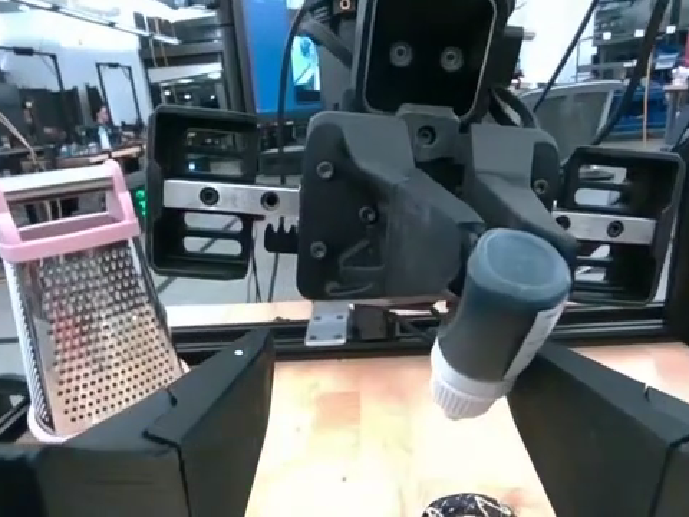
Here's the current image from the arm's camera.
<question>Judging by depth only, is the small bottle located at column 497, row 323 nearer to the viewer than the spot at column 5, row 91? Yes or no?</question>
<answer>Yes.</answer>
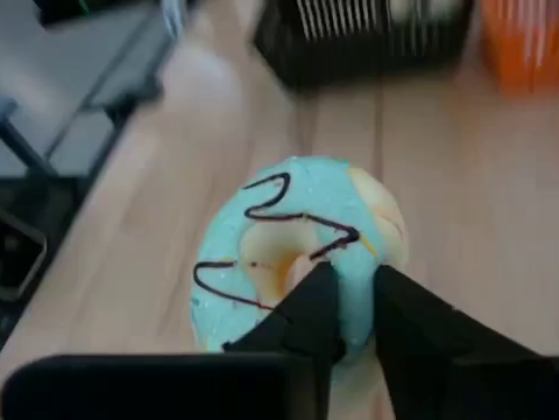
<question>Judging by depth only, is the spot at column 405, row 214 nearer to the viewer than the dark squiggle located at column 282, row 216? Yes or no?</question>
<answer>No.</answer>
